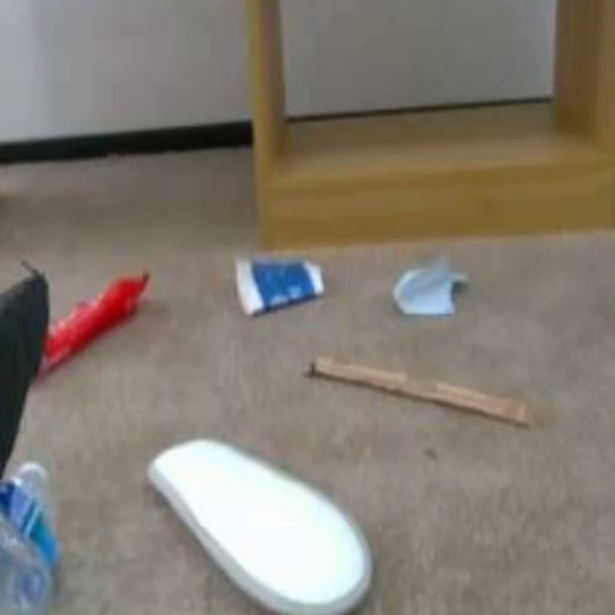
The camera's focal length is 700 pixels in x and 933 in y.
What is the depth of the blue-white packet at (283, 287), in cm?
101.7
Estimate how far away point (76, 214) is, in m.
1.45
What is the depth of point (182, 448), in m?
0.71
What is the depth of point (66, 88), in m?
1.82
